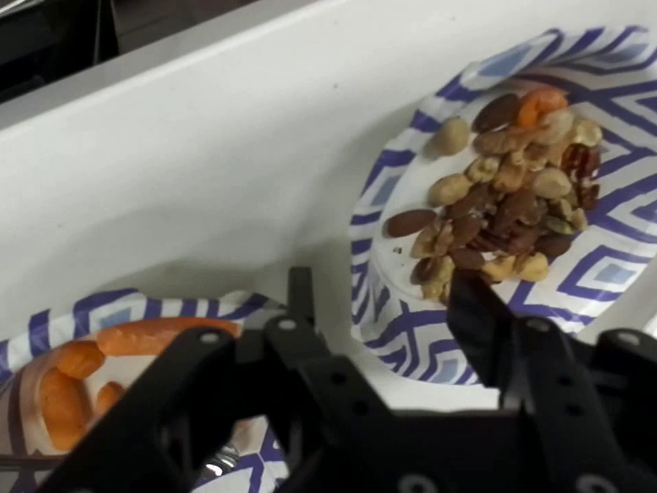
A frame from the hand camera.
Does this frame include the nut bowl? True or false?
true
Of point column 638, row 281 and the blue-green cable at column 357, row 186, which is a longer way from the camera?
blue-green cable not found
Looking at this photo, would you say point column 298, row 74 is nearer to the camera than the carrot bowl at column 59, row 329? True or false?
false
